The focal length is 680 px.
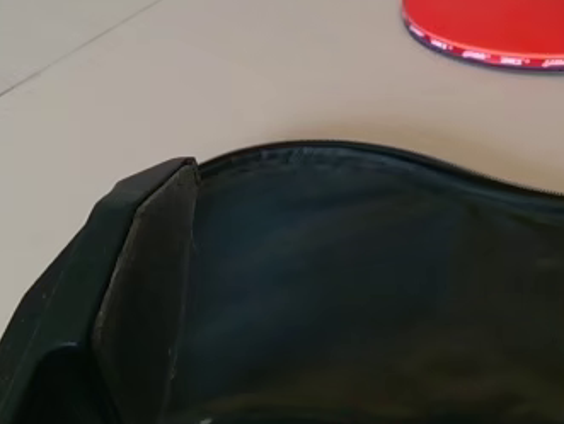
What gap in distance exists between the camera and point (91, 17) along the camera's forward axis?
54.6 cm

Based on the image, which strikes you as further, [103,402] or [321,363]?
[321,363]

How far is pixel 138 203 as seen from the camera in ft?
0.355

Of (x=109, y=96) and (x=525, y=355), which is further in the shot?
(x=109, y=96)

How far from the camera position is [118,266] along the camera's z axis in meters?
0.095

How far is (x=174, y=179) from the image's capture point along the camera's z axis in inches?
4.72

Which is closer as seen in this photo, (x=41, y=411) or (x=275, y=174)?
(x=41, y=411)

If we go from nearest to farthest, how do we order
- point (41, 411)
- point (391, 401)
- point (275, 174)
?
point (41, 411)
point (391, 401)
point (275, 174)

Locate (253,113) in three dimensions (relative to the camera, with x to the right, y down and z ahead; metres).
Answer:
(-0.018, -0.063, 0.426)

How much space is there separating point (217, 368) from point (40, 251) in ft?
0.426

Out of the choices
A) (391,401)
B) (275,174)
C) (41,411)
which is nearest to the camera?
(41,411)

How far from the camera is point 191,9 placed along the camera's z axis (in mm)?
530

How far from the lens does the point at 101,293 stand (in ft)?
0.294

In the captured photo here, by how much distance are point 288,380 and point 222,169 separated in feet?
0.457

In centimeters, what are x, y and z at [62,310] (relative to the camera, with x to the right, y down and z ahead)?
(-2.7, 1.2, 8.7)

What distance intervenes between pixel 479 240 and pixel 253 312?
11.3 centimetres

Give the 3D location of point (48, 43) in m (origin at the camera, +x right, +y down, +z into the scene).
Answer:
(-0.180, -0.131, 0.527)

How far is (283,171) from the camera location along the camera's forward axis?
37.9 centimetres

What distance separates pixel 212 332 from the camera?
1.045 feet

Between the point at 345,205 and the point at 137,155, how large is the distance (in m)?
0.137

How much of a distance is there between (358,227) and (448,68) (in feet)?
0.479

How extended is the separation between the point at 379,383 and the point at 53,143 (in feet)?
0.869

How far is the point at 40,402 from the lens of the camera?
0.081 metres
